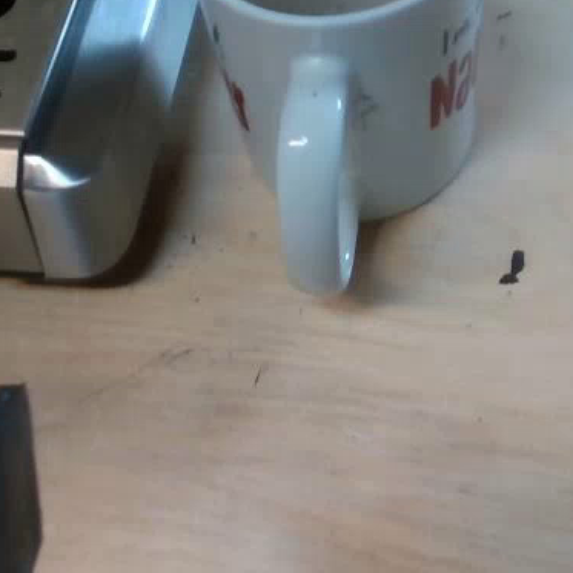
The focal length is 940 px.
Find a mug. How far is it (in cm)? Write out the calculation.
Pixel: (395, 128)
Endpoints: (218, 64), (476, 64)
Size in pixels = 476 - 218 = 258 px
Real size ≈ 7.7 cm
Distance from the camera = focal length * real size / size in pixels = 940 * 7.7 / 258 = 28.1 cm
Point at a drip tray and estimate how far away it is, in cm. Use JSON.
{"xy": [26, 33], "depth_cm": 29.8}
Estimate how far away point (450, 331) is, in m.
0.290
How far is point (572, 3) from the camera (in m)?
0.359
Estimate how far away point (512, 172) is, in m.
0.320
